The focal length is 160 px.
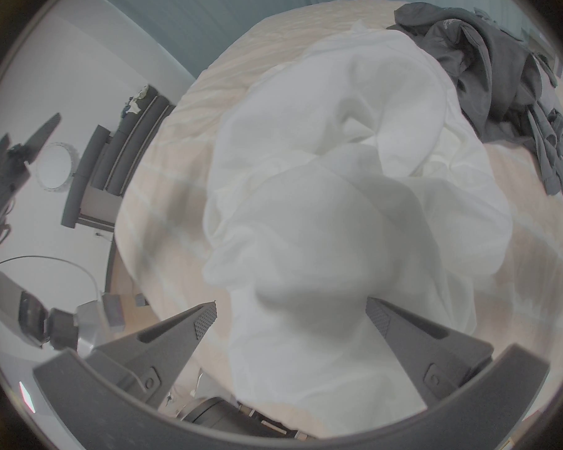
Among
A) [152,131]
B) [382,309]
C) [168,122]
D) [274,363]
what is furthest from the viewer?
[152,131]

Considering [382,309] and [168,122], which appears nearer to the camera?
[382,309]

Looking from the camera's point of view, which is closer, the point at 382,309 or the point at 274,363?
the point at 382,309

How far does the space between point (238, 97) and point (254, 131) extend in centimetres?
23.3

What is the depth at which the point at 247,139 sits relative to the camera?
11.2 centimetres

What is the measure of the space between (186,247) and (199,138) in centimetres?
20.0

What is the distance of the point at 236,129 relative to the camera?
0.109m

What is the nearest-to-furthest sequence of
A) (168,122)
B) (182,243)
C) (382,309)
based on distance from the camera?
(382,309) < (182,243) < (168,122)

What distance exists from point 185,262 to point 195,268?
25 millimetres

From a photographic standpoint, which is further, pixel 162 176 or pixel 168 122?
pixel 168 122

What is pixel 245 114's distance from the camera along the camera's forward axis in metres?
0.103

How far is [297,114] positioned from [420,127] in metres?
0.085

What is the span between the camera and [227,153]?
0.402 feet

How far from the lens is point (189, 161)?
25.1 cm

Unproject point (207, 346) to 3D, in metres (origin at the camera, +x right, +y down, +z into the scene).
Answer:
(-0.086, 0.139, 0.148)

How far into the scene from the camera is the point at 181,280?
0.613ft

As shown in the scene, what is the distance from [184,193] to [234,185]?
0.469 feet

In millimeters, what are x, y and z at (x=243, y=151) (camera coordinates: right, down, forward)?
(-30, -58, 119)

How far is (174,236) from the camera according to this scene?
214 mm

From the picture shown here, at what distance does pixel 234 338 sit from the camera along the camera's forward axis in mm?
137

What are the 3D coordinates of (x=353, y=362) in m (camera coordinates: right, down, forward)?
(0.054, 0.106, 0.093)

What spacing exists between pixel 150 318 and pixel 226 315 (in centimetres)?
18.2

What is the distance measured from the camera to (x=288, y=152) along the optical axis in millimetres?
106
